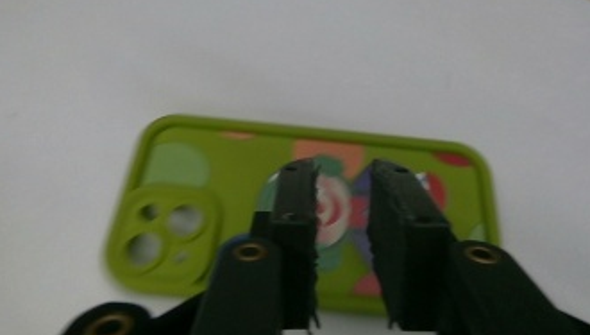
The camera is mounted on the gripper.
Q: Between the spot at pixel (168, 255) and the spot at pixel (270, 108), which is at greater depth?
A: the spot at pixel (270, 108)
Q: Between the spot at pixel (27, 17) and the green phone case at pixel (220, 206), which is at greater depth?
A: the spot at pixel (27, 17)
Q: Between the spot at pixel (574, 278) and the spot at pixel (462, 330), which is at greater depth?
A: the spot at pixel (574, 278)
